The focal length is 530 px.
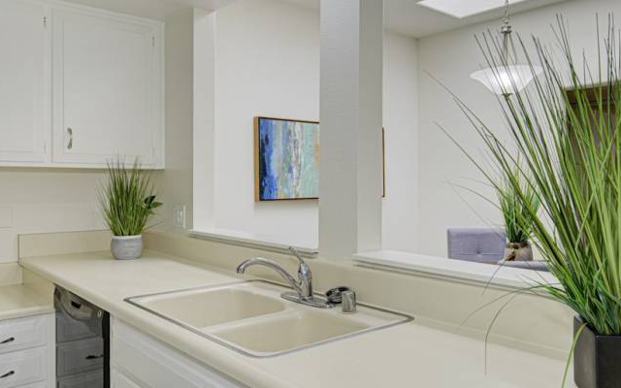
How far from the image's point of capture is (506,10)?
131 inches

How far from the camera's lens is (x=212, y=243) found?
2349 mm

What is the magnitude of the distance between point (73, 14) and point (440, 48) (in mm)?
2899

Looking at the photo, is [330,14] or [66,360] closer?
[330,14]

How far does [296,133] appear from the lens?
362 centimetres

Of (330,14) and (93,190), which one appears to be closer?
(330,14)

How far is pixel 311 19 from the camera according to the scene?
376 centimetres

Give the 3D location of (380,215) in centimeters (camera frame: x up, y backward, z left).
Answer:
(-7, -173, -23)

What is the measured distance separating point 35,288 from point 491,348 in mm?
2113

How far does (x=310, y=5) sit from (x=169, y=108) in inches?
56.8

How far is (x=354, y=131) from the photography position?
1672 millimetres

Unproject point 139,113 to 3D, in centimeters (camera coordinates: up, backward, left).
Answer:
(41, -271, 87)

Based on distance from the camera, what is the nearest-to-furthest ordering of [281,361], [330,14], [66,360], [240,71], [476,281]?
[281,361], [476,281], [330,14], [66,360], [240,71]

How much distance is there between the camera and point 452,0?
150 inches

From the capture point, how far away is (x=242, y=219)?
3.37m

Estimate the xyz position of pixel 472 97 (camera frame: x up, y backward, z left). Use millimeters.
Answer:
(769, -4136, -1287)

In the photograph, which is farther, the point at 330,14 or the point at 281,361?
the point at 330,14

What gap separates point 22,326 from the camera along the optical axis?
7.13 ft

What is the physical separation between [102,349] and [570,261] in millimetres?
1506

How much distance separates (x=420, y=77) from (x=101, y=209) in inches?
113

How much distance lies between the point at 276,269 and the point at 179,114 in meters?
1.27

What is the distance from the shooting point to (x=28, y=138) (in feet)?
7.80

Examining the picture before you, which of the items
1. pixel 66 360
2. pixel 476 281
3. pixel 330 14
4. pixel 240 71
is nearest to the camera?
pixel 476 281
